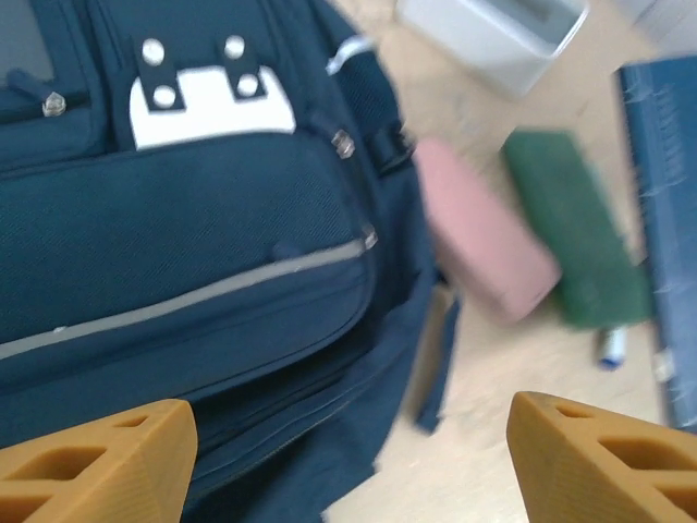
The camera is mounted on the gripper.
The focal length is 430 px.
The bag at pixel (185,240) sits 241 millimeters from the camera.
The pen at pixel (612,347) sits 347 millimeters from the camera.
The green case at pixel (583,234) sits 360 millimeters from the camera.
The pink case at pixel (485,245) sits 335 millimeters from the camera.
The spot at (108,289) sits 220 millimeters from the camera.
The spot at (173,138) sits 274 millimeters from the camera.
